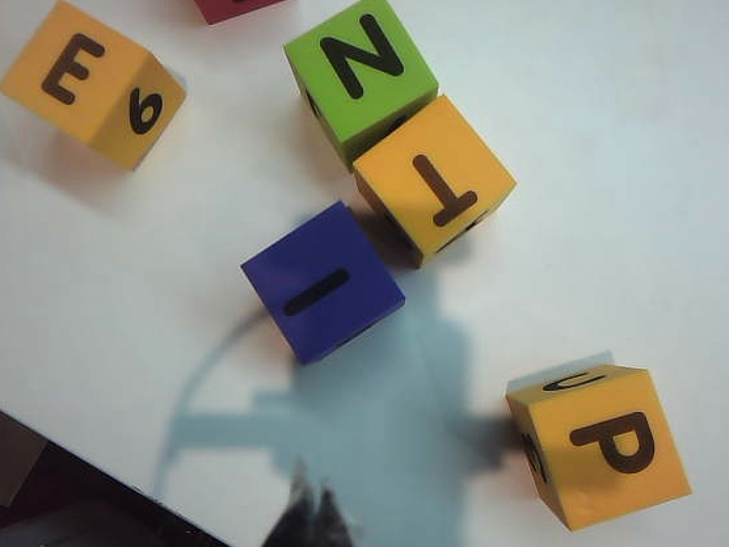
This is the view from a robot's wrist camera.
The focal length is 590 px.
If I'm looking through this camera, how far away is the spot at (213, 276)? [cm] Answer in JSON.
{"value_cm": 30.1}
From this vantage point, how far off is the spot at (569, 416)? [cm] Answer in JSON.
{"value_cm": 23.8}
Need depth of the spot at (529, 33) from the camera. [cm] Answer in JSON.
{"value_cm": 30.8}
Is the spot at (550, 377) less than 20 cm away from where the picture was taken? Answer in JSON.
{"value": false}
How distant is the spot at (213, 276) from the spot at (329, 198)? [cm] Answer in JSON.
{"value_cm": 7.1}
